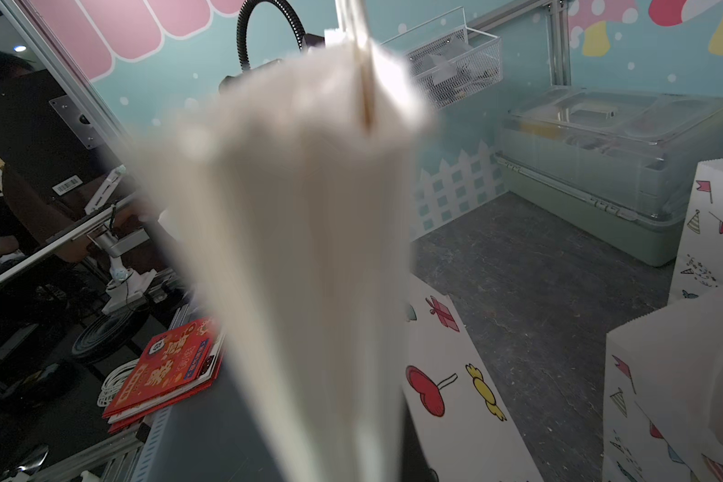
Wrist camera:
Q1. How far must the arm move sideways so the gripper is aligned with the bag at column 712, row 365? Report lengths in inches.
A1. 8.6 inches to the right

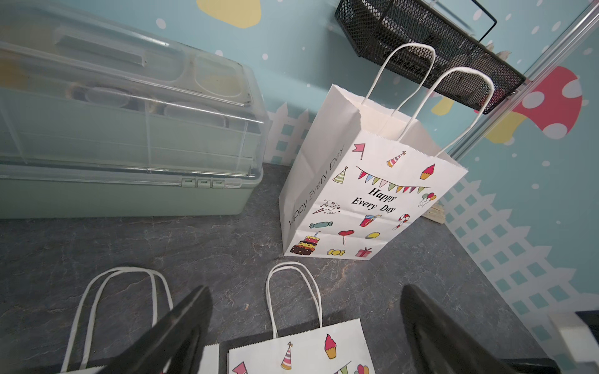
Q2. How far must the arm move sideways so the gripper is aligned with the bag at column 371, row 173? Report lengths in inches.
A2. 3.8 inches to the right

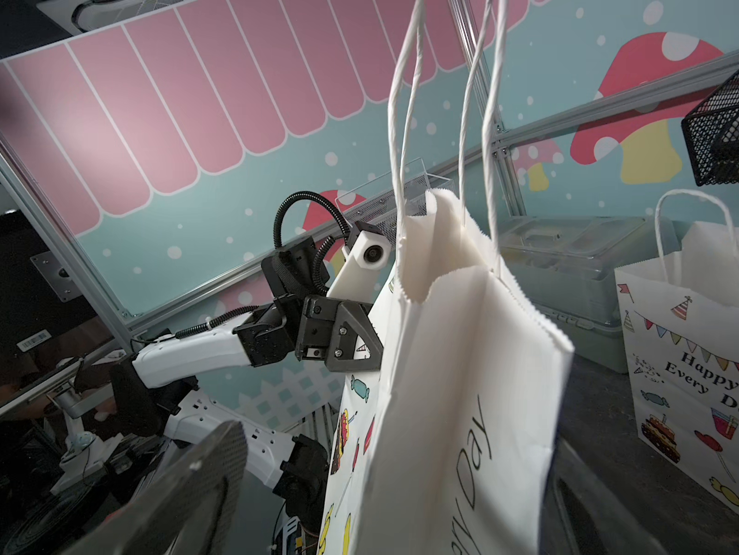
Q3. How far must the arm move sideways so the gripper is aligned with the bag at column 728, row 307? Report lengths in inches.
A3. 12.0 inches to the right

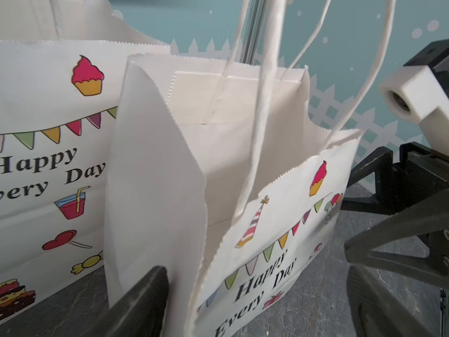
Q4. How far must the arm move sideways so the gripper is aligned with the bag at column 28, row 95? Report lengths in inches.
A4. 5.7 inches to the left

